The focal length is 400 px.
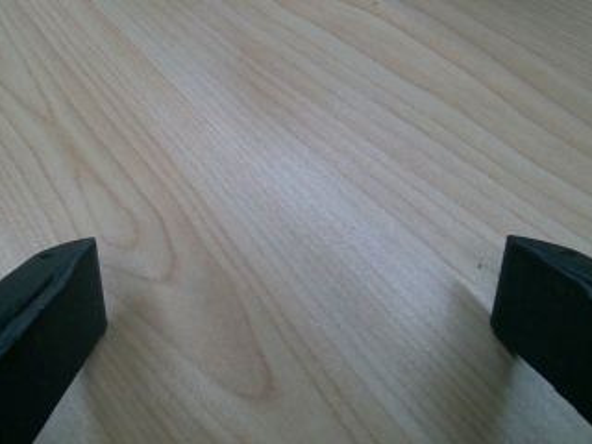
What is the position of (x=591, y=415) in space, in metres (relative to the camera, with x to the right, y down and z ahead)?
(0.048, 0.031, 0.070)

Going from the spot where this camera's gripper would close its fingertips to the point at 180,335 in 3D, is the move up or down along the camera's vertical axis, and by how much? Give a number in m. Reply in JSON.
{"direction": "down", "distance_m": 0.021}

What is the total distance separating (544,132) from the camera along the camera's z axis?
0.135 meters

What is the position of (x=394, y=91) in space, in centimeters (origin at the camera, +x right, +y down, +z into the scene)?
(3.3, -4.4, 13.8)

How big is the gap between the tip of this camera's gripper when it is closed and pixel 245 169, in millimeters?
27

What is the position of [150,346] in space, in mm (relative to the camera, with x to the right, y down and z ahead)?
(-35, 30, 94)

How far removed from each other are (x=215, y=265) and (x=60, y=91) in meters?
0.082

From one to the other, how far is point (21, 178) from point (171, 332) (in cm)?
6.5

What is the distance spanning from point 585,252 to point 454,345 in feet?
0.158

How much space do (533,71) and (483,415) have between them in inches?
4.62

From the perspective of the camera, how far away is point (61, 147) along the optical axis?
0.116 meters

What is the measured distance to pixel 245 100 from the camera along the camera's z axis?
0.428ft

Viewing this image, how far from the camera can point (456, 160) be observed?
0.127m

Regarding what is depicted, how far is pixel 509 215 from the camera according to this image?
4.73 inches

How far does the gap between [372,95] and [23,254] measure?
11.6cm

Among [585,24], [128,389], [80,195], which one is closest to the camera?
[128,389]

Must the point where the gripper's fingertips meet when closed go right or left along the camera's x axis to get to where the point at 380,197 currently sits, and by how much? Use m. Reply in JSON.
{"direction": "right", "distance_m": 0.026}

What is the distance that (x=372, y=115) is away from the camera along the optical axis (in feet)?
0.435

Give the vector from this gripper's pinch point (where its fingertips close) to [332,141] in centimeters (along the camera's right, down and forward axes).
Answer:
(1.3, -3.1, 1.3)

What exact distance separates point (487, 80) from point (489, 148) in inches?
1.18

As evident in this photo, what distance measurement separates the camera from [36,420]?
0.059 m

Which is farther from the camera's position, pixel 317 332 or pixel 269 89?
pixel 269 89

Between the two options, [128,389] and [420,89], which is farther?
[420,89]

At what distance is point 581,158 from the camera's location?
132mm

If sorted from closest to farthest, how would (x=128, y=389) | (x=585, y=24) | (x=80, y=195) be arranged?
(x=128, y=389)
(x=80, y=195)
(x=585, y=24)

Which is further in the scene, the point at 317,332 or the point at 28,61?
the point at 28,61

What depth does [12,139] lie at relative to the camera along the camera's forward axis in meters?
0.116
